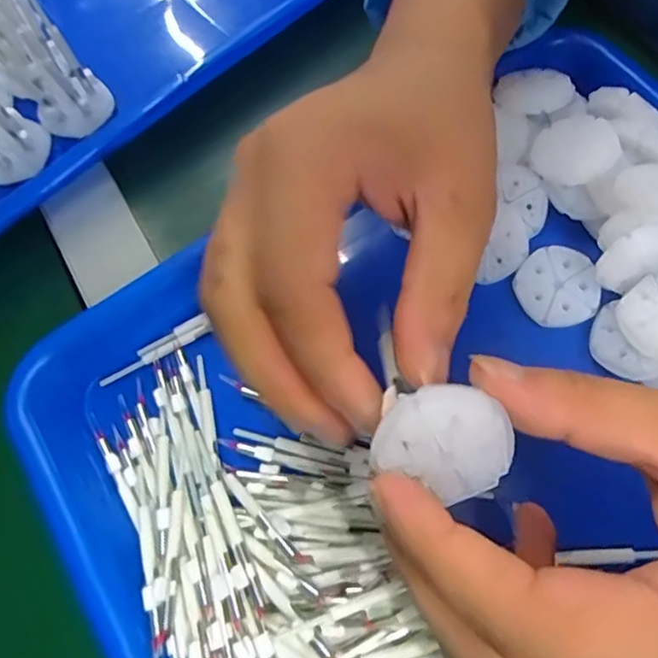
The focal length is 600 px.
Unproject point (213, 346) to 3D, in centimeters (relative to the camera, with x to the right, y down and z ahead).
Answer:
(-5.3, 0.7, 29.2)

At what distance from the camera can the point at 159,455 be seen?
0.894 feet

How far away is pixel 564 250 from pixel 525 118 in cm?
6.8

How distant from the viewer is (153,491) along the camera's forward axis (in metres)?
0.267

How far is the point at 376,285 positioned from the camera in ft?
0.725

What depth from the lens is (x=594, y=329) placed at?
254 millimetres

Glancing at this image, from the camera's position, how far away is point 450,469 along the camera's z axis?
0.540ft

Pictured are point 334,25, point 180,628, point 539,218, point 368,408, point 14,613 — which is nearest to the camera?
point 368,408

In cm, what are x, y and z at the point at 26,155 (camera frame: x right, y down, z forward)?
(-15.9, -9.4, 33.1)

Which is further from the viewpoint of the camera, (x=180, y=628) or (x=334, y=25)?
(x=334, y=25)

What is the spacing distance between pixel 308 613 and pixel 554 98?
0.247 meters

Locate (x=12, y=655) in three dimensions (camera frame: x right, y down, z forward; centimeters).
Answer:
(-35.0, 36.3, 77.2)

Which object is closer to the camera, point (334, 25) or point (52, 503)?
point (52, 503)

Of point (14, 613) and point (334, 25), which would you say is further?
point (14, 613)

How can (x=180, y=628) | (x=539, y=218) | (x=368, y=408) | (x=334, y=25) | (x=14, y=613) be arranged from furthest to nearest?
(x=14, y=613)
(x=334, y=25)
(x=539, y=218)
(x=180, y=628)
(x=368, y=408)

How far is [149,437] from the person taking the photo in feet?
0.913

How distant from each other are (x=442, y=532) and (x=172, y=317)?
0.183 m

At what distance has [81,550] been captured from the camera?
0.255 m

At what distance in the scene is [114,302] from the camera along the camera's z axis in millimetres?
281

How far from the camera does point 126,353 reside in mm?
290

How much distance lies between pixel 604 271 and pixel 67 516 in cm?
24.2

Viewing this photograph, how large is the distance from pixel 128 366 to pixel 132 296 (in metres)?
0.033

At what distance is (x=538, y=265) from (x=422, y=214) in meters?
0.115
